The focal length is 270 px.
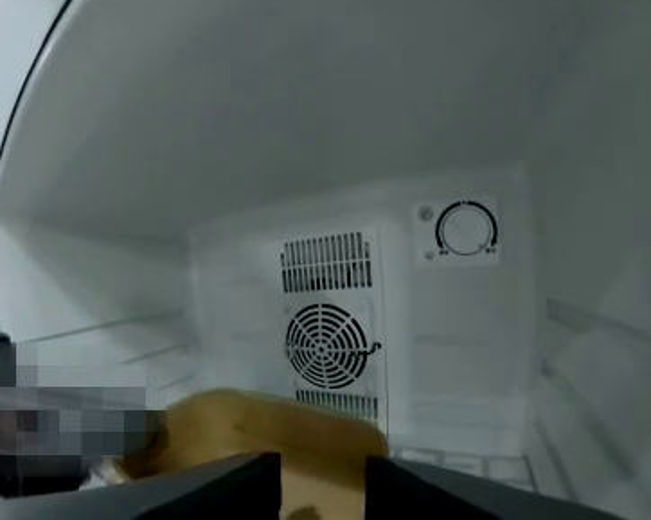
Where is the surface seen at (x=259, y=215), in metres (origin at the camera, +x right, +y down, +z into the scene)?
(-0.064, -0.046, 0.271)

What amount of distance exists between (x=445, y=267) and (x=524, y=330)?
77 mm

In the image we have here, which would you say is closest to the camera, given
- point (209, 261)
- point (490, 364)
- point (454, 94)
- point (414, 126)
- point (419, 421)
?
point (454, 94)

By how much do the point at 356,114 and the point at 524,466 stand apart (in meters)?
0.259

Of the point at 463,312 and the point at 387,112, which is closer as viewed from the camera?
the point at 387,112

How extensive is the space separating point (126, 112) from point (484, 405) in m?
0.293

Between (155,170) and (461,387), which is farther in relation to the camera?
(461,387)

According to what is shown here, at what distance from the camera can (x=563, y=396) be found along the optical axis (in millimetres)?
110

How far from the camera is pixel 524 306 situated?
0.174 meters

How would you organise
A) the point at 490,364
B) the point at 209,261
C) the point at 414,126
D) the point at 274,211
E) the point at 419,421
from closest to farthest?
1. the point at 414,126
2. the point at 490,364
3. the point at 419,421
4. the point at 274,211
5. the point at 209,261

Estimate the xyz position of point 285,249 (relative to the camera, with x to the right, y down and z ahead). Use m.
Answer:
(-0.039, -0.011, 0.263)

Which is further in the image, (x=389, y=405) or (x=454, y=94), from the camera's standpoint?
(x=389, y=405)

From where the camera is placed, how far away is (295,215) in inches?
10.11

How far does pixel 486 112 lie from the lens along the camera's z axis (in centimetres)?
12.4

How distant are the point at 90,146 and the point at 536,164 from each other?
0.258m

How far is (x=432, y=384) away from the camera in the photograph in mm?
202

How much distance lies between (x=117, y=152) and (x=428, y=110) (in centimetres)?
16.1

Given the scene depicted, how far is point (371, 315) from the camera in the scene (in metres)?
0.224

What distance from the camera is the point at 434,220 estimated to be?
207 millimetres

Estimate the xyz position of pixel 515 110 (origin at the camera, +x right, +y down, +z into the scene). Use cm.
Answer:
(9.2, -7.8, 11.7)

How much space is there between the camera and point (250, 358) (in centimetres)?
27.9

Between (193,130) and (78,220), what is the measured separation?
0.523 ft

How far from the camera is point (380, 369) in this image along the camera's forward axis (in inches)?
8.59
